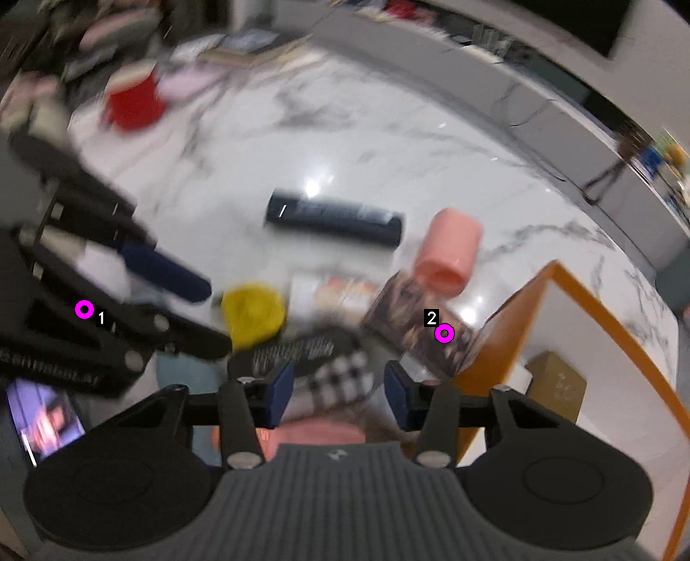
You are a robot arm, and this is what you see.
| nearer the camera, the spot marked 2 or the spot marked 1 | spot marked 1 |
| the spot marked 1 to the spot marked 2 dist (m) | 0.25 |
